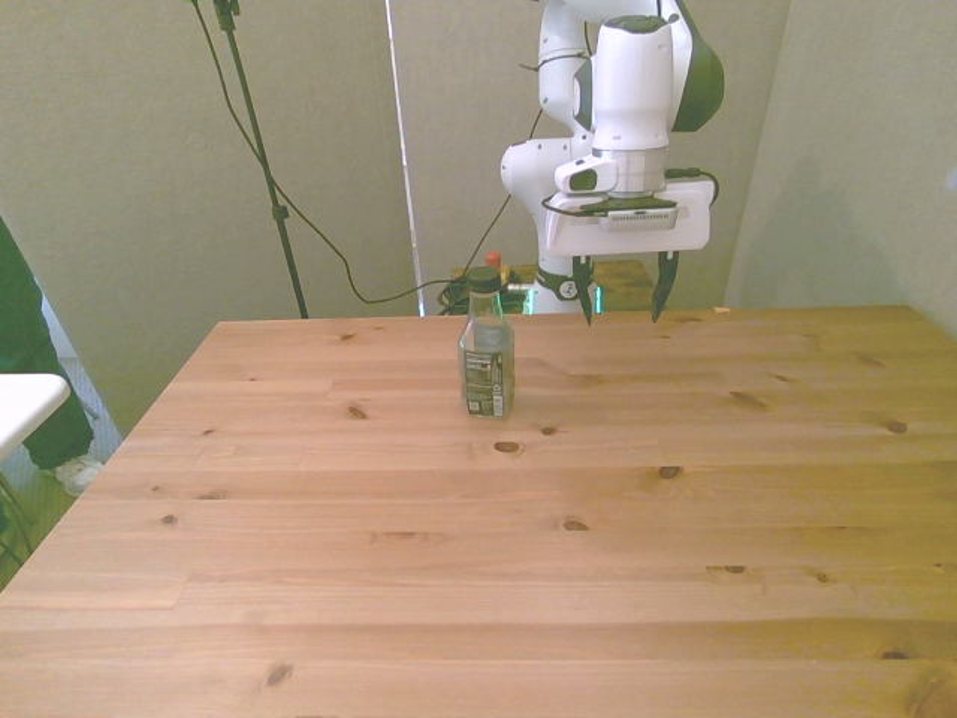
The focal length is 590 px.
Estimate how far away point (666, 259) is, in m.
0.721
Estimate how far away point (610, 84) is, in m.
0.620
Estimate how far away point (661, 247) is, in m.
0.708
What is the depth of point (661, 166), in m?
0.654
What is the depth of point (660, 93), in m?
0.616
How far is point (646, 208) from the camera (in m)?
0.691
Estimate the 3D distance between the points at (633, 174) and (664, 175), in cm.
4.3
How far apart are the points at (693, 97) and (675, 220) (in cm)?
14.5
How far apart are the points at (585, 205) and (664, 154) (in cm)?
10.0
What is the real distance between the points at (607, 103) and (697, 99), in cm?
13.7
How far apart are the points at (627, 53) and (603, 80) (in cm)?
3.5
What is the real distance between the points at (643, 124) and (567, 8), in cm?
31.7
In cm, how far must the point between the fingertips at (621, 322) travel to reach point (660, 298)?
5.8
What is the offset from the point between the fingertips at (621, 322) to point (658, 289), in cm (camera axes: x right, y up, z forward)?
3.9, 3.9, -3.2
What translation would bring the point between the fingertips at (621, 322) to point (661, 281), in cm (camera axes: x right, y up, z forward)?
4.2, 4.8, -3.6
